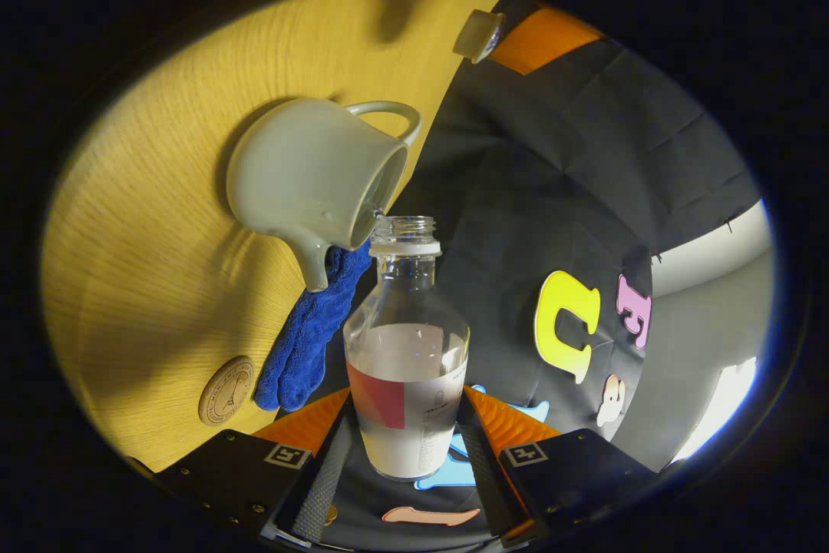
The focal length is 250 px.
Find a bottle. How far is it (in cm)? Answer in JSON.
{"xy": [405, 331], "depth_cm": 9.4}
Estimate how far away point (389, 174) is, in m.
0.10
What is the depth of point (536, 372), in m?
0.53
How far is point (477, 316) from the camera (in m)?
0.54
